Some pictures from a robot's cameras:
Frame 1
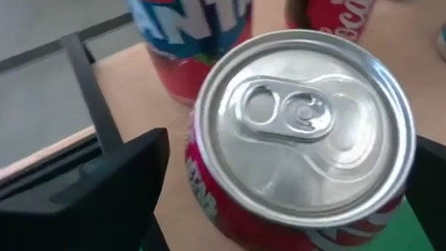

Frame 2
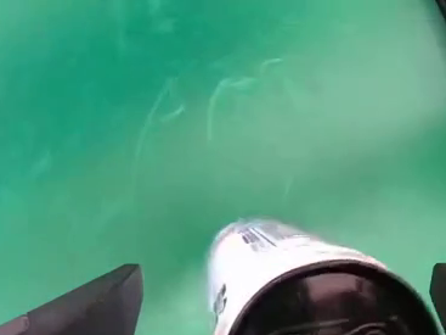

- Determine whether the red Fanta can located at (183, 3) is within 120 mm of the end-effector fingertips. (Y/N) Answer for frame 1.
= Y
